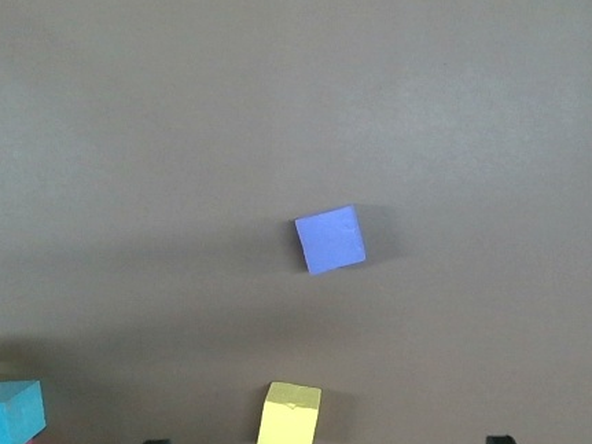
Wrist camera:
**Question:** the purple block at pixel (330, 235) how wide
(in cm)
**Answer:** 6.0 centimeters

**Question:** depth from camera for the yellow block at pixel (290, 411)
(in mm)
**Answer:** 566 millimeters

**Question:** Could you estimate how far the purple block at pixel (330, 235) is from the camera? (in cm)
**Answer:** 54.2 centimeters

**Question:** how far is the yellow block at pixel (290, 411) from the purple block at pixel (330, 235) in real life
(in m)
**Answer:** 0.193 meters

